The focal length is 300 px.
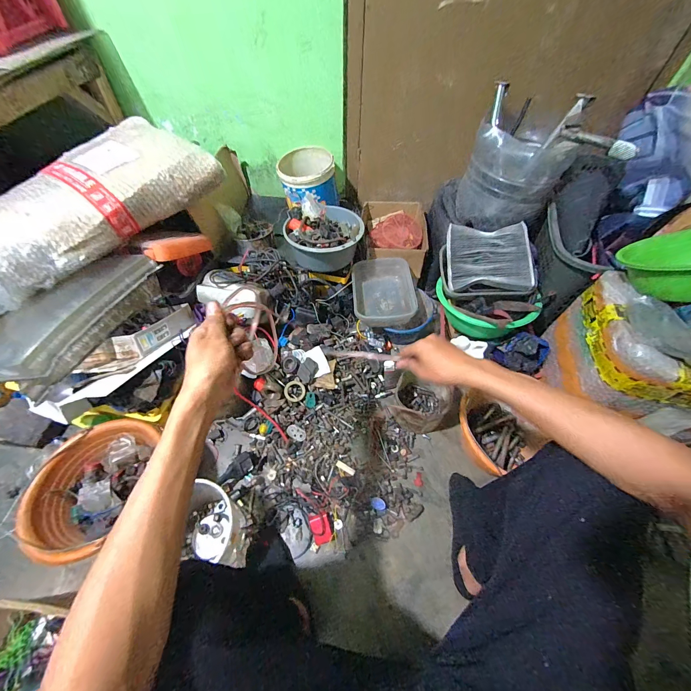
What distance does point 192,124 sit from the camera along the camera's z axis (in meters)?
0.98

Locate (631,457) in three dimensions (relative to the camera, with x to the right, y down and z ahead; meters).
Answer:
(0.281, 0.110, 0.295)

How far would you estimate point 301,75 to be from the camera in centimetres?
86.0

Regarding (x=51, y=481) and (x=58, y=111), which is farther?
(x=58, y=111)

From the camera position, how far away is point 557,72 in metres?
0.77

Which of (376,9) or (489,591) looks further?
(376,9)

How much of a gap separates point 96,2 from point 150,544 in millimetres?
1260

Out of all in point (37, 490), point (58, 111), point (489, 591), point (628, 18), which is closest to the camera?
point (489, 591)

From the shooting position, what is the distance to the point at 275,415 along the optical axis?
0.81 metres

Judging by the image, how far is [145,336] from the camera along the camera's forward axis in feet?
2.30

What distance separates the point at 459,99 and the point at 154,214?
0.90 meters

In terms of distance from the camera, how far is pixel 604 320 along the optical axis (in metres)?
0.62

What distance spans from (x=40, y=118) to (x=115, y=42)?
0.32 m

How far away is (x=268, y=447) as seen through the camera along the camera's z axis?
793 mm

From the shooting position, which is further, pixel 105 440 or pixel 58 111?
pixel 58 111

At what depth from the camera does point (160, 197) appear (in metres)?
0.72

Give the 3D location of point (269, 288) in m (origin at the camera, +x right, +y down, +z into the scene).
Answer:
(-0.228, -0.172, 0.905)

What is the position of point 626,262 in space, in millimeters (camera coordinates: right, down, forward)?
(570, -169, 609)

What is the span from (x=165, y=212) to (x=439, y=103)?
2.728 ft

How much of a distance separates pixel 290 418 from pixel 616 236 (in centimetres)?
94.0

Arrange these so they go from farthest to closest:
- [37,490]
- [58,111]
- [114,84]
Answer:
1. [114,84]
2. [58,111]
3. [37,490]

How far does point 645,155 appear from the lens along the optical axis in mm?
729

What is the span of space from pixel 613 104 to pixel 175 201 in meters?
1.16
